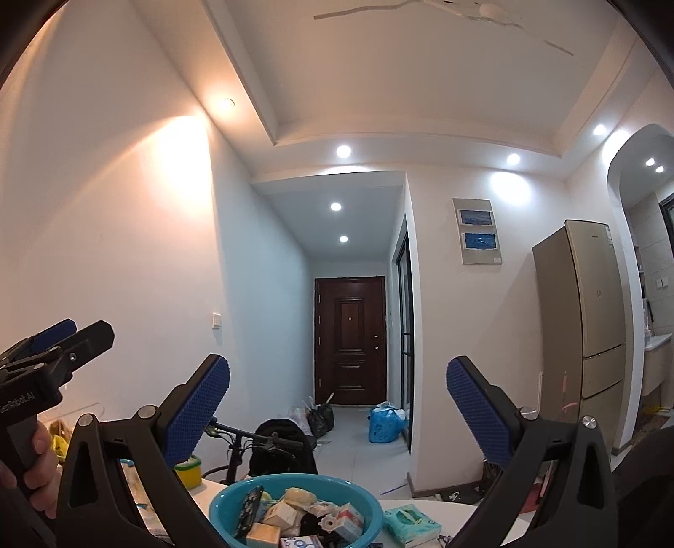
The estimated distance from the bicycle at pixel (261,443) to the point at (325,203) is 2.20m.
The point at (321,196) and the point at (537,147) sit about 2.02m from each other.
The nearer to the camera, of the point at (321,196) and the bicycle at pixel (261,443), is the bicycle at pixel (261,443).
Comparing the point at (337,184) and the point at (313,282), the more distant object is the point at (313,282).
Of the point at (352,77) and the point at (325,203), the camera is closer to the point at (352,77).
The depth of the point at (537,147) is 1.40m.
